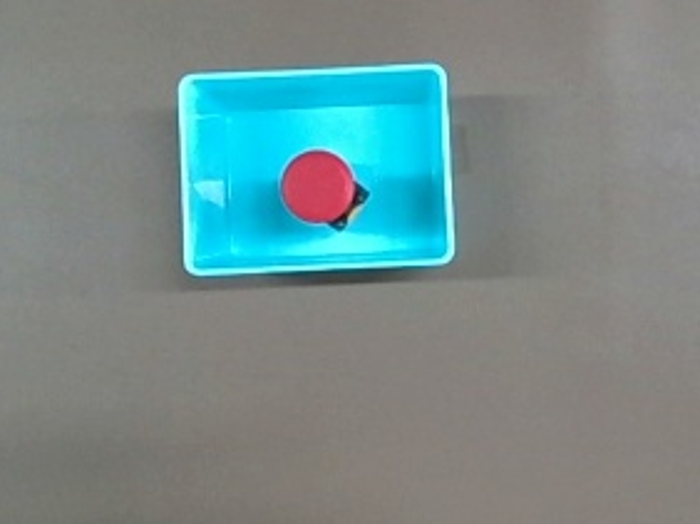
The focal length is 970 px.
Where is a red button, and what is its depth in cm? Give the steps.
Location: (316, 187)
Edges: (281, 186), (356, 186)
Span in the image = 356 - 281 = 75 px
Actual span: about 3.9 cm
Depth = focal length * actual span / span in the image = 970 * 3.9 / 75 = 50.4 cm
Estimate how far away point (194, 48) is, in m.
0.590
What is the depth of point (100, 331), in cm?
58.1
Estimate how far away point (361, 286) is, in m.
0.585
